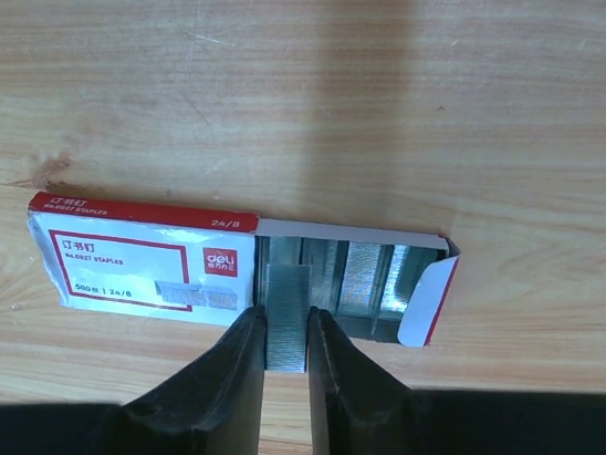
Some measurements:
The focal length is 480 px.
> How far forward of the tool tip is the red-and-white box near (119, 266), along the tool axis? Answer in a sentence.
Along where the gripper points, the separation between its tips and the red-and-white box near (119, 266) is 1.1 cm.
> Along the viewing direction, how far away is the silvery staple strip near (286, 290)? Answer in a sentence.
The camera sees the silvery staple strip near (286, 290) at a depth of 13.9 cm.
> Measure the sideways offset of the silvery staple strip near (286, 290) from the jaws. Answer in a sentence.
The TCP must translate sideways to align with the silvery staple strip near (286, 290), by 0.7 cm right.
> Say whether the red-and-white box near (119, 266) is left of the gripper. Write 1 for yes and 0 for no.
1
